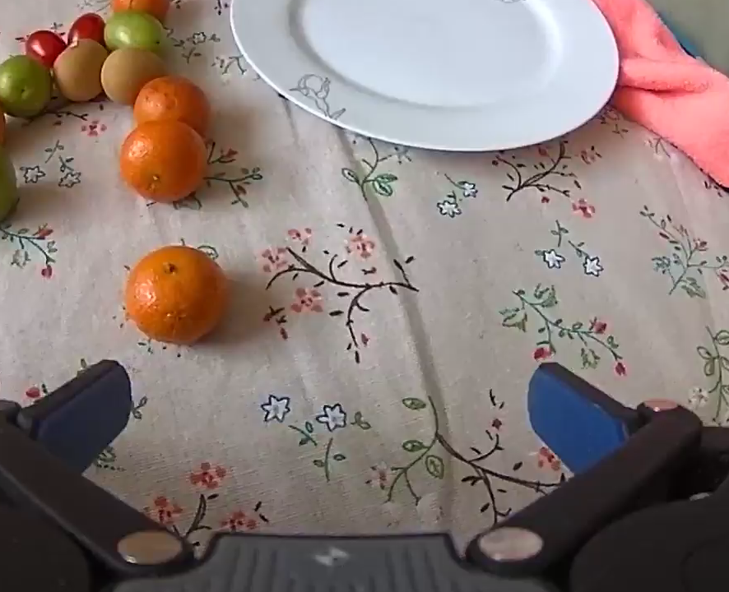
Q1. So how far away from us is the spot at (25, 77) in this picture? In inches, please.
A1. From the viewpoint of this photo, the spot at (25, 77) is 8.9 inches away.

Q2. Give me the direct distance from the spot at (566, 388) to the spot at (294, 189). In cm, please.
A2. The spot at (294, 189) lies at a distance from the spot at (566, 388) of about 15.6 centimeters.

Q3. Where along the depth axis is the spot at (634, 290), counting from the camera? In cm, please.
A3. Looking through the camera, the spot at (634, 290) is about 24.5 centimeters away.

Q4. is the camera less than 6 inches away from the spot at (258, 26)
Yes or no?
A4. No

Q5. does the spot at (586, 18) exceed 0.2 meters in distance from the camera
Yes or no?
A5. Yes

